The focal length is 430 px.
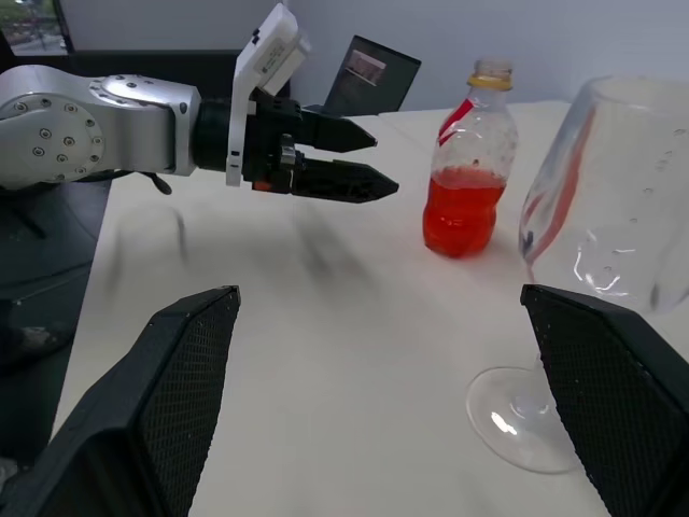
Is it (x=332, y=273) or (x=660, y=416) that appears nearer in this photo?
(x=660, y=416)

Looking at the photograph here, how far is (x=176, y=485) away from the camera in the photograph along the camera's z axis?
0.07 metres

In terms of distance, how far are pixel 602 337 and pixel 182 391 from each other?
72 millimetres

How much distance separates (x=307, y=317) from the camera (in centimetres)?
30.5

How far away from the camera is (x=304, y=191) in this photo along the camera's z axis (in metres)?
0.31

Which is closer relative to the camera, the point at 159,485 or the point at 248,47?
the point at 159,485

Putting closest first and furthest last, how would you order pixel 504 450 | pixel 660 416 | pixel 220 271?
pixel 660 416 → pixel 504 450 → pixel 220 271

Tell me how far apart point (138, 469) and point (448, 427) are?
21.0 cm

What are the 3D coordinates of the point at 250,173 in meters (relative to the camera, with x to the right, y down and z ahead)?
(-0.061, -0.058, 0.297)

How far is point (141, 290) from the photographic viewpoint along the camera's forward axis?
32.2cm

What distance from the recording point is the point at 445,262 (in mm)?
363

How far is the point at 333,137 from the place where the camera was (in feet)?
1.05

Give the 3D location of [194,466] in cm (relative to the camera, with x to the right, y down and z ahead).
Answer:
(-2.5, 3.7, 7.4)

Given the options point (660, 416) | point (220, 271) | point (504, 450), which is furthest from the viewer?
point (220, 271)

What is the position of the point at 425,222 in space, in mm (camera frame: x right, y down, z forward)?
(76, -31, 369)

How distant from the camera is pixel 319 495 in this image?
20.6cm

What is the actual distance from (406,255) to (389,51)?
0.65 meters

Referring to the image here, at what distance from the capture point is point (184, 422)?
2.73 inches

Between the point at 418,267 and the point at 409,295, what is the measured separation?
0.125 ft

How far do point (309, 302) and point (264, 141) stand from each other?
119mm

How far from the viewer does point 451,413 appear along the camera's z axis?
0.24 meters

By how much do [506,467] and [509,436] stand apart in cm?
1.8

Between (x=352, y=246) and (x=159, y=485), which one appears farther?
(x=352, y=246)
